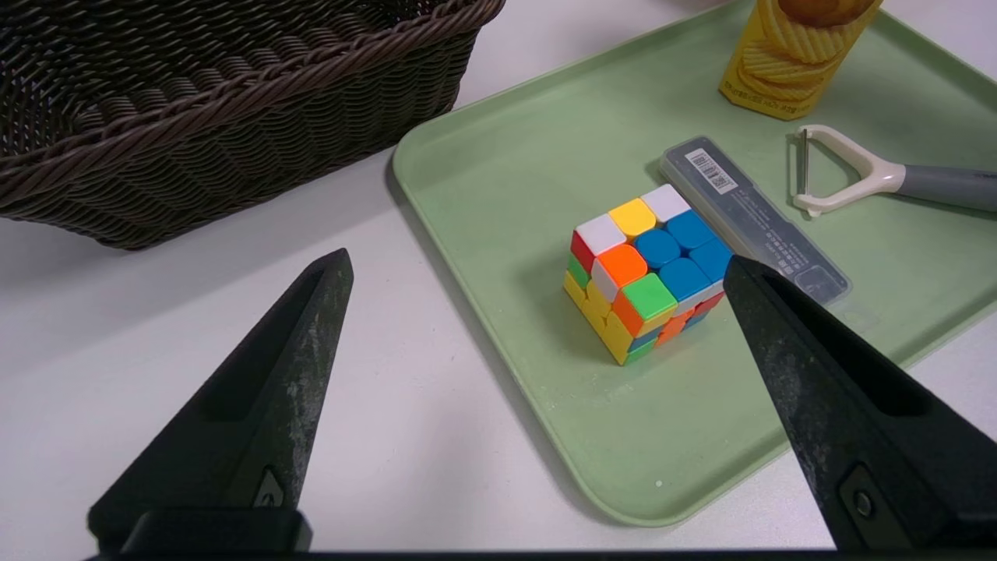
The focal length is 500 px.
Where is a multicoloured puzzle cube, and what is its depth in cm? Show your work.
Position in the image: (649, 258)
Opposite edges: (583, 313), (707, 225)
Apparent span = √((707 - 583)² + (313 - 225)²) = 152 px
Real span ≈ 7.3 cm
Depth = focal length · real span / apparent span = 500 · 7.3 / 152 = 24.0 cm
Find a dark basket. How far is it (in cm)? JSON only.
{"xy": [188, 104], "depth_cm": 21.9}
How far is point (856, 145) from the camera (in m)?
0.31
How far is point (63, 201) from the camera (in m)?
0.23
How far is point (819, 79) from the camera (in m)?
0.31
